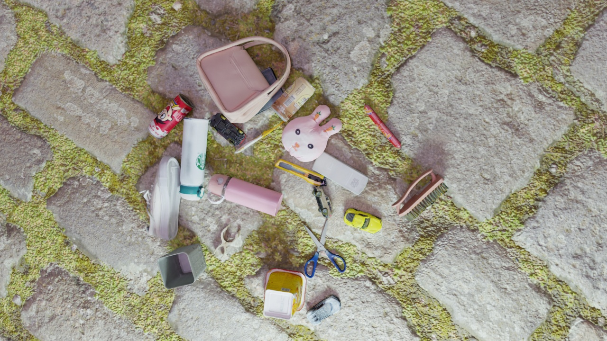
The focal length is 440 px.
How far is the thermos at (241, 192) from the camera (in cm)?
117.7
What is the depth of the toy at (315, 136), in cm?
114.7
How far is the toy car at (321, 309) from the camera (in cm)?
120.6
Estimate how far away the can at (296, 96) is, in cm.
113.4
